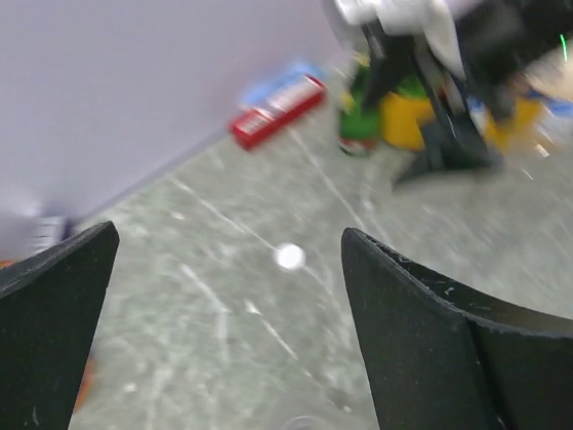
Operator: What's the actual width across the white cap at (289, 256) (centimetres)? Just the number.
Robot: 4.1
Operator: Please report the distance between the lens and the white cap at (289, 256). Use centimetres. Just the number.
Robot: 56.2
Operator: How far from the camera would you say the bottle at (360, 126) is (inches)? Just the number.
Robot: 24.1
